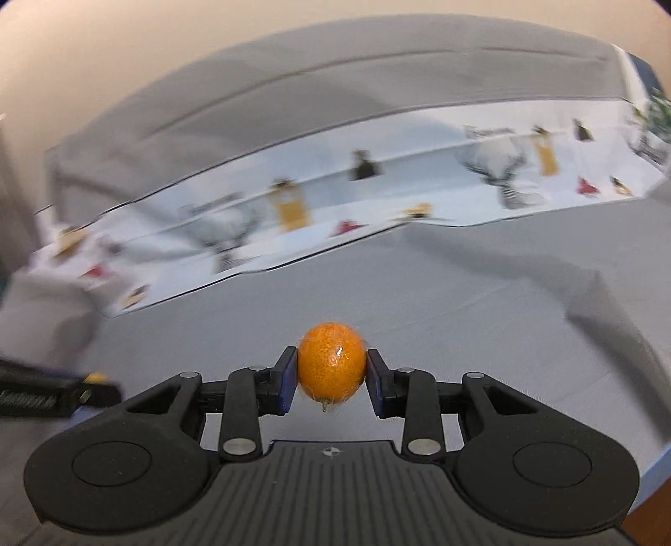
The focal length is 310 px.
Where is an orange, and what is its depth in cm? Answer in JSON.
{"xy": [331, 351], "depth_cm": 12.3}
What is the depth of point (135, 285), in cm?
62.2
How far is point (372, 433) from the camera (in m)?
0.289
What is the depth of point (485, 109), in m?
0.541
